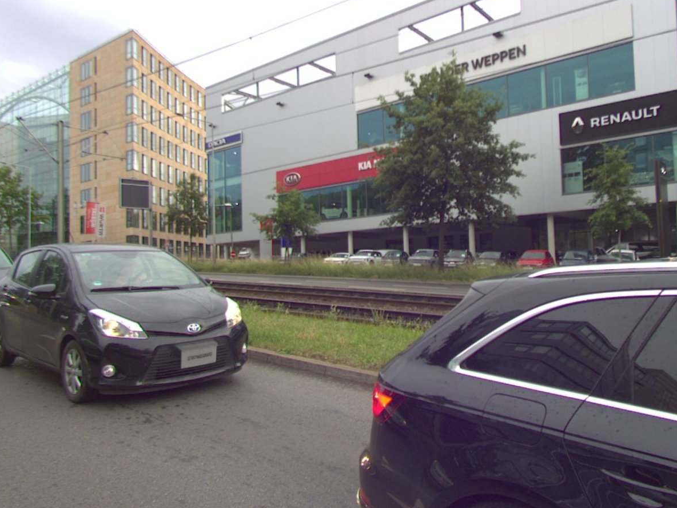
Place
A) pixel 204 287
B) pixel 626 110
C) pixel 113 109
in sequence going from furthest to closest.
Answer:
pixel 113 109 → pixel 626 110 → pixel 204 287

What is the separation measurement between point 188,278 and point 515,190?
89.9 feet

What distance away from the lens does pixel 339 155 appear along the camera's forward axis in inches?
1926

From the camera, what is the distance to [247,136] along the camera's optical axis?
190 feet

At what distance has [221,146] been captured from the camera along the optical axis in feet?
199

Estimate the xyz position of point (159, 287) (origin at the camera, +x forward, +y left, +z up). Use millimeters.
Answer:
(6374, 1907, -346)

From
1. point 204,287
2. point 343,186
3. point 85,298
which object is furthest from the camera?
point 343,186

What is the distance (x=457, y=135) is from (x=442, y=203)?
436cm

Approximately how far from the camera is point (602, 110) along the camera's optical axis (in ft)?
108

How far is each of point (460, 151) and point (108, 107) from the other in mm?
59664

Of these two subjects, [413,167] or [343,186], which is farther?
[343,186]

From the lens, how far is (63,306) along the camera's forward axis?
6130 millimetres

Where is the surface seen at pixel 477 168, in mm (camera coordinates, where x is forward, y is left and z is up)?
(28019, -6996, 4168)

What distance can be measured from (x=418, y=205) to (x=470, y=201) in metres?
3.10

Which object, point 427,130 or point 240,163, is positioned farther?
point 240,163

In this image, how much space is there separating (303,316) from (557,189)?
27820mm

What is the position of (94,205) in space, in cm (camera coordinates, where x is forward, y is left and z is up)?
(7933, 3212, 638)

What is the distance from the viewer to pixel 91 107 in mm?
80008

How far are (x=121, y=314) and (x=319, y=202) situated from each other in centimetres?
4556

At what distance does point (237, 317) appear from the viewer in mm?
6242

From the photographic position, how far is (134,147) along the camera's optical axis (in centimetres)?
7345

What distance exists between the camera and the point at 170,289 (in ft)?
21.0

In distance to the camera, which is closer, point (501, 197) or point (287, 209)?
point (501, 197)
